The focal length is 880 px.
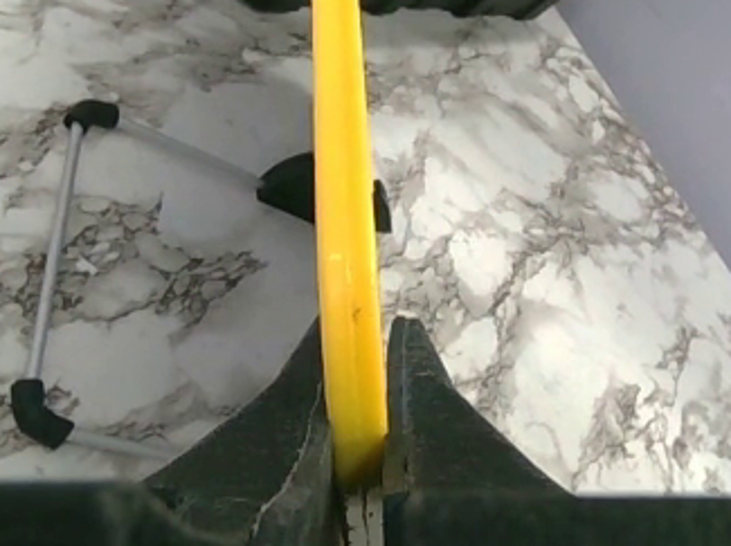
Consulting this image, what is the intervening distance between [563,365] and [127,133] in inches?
11.80

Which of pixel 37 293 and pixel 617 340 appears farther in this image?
pixel 617 340

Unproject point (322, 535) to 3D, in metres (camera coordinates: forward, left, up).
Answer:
(0.043, 0.002, -0.013)

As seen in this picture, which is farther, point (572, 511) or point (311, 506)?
point (311, 506)

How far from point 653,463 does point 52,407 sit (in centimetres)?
39.1

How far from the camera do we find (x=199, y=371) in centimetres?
36.2

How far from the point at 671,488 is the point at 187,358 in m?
0.354

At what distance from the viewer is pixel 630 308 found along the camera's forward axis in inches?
25.60

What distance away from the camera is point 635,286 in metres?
0.671

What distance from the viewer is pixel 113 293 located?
353mm

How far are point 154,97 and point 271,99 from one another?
78 millimetres

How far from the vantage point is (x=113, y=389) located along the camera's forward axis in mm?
332

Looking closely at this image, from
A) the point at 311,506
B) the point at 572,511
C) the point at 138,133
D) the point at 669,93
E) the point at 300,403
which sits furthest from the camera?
the point at 669,93

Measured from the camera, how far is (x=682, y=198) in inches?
34.11

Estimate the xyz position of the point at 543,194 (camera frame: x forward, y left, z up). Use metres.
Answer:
(0.645, -0.132, 0.059)

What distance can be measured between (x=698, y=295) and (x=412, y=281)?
37.4 centimetres

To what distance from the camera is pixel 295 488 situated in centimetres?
8.1

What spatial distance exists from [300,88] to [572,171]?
28.2cm

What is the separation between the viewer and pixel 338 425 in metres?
0.098

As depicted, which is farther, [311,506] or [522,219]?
[522,219]

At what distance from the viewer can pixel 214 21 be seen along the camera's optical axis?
1.583 ft

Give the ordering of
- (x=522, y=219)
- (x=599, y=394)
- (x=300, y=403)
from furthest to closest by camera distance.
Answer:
(x=522, y=219), (x=599, y=394), (x=300, y=403)

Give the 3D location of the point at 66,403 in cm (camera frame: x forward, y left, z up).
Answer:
(31.6, 10.4, -4.5)
